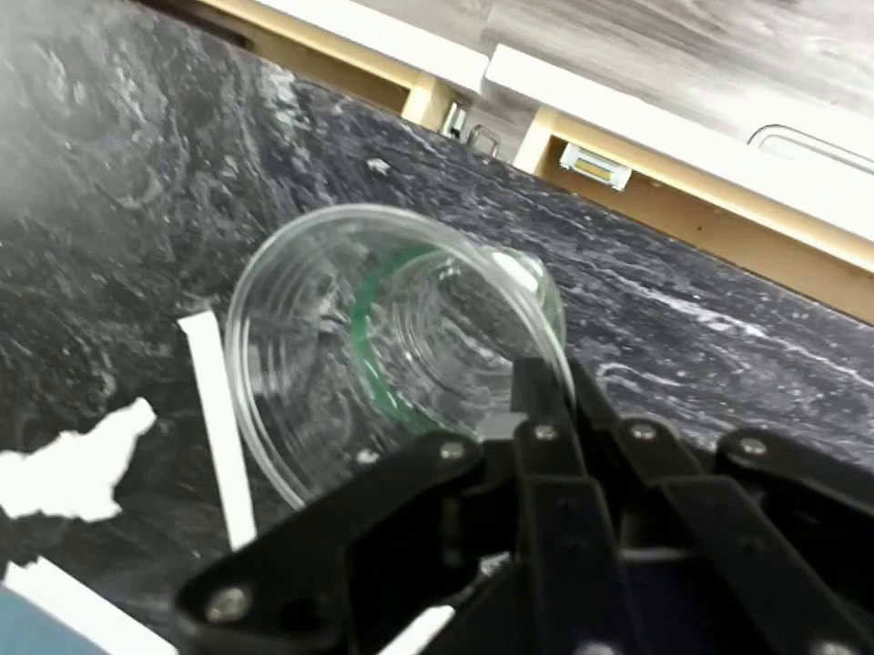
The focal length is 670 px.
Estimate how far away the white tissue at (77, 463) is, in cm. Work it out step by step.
True span ~ 6.1 cm
Endpoints: (64, 431), (99, 519)
Apparent span = sqrt((99 - 64)**2 + (519 - 431)**2) = 95 px
Depth = focal length * true span / apparent span = 670 * 6.1 / 95 = 43.0 cm
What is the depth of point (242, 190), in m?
0.370
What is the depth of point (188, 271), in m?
0.387
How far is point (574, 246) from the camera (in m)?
0.325
